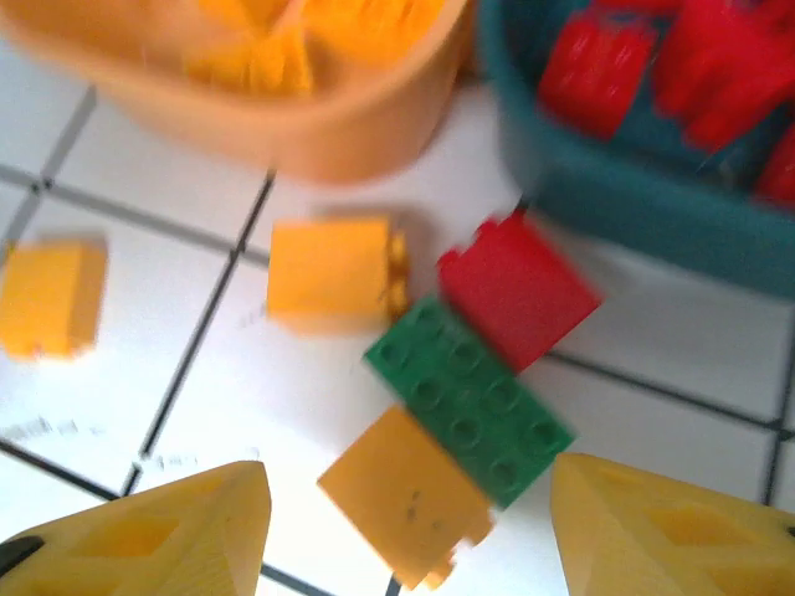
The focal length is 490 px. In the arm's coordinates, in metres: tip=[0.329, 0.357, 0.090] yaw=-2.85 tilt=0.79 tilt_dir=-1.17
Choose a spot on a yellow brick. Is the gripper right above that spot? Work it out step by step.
Yellow brick: pixel (413, 503)
Spot straight below the gripper: (425, 479)
Gap right in the picture ≈ -0.003 m
Gap up in the picture ≈ -0.006 m
Picture right, in the arm's axes = (cos(yaw), sin(yaw)) = (cos(-2.85), sin(-2.85)) = (-0.958, -0.287)
Picture up, in the arm's axes = (-sin(yaw), cos(yaw)) = (0.287, -0.958)
Move = gap right × picture right + gap up × picture up = -0.003 × (-0.958, -0.287) + (-0.006) × (0.287, -0.958) = (0.001, 0.007) m
Goal = tip + move = (0.329, 0.357) + (0.001, 0.007) = (0.330, 0.364) m
Length of the move = √(0.001² + 0.007²) = 0.007 m
Lined up (within 0.02 m)? 0.007 < 0.02, so yes
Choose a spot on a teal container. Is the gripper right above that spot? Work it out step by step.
Teal container: pixel (641, 191)
Spot straight below the gripper: (425, 479)
Gap right in the picture ≈ 0.057 m
Gap up in the picture ≈ 0.064 m
Picture right, in the arm's axes = (cos(yaw), sin(yaw)) = (cos(-2.85), sin(-2.85)) = (-0.958, -0.287)
Picture up, in the arm's axes = (-sin(yaw), cos(yaw)) = (0.287, -0.958)
Move = gap right × picture right + gap up × picture up = 0.057 × (-0.958, -0.287) + 0.064 × (0.287, -0.958) = (-0.036, -0.078) m
Goal = tip + move = (0.329, 0.357) + (-0.036, -0.078) = (0.293, 0.279) m
Length of the move = √((-0.036)² + (-0.078)²) = 0.086 m
Lined up (within 0.02 m)? 0.086 ≥ 0.02, so no
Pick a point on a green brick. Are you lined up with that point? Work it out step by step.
Green brick: pixel (460, 390)
Spot straight below the gripper: (425, 479)
Gap right in the picture ≈ 0.011 m
Gap up in the picture ≈ 0.026 m
Picture right, in the arm's axes = (cos(yaw), sin(yaw)) = (cos(-2.85), sin(-2.85)) = (-0.958, -0.287)
Picture up, in the arm's axes = (-sin(yaw), cos(yaw)) = (0.287, -0.958)
Move = gap right × picture right + gap up × picture up = 0.011 × (-0.958, -0.287) + 0.026 × (0.287, -0.958) = (-0.003, -0.028) m
Goal = tip + move = (0.329, 0.357) + (-0.003, -0.028) = (0.326, 0.329) m
Length of the move = √((-0.003)² + (-0.028)²) = 0.028 m
Lined up (within 0.02 m)? 0.028 ≥ 0.02, so no
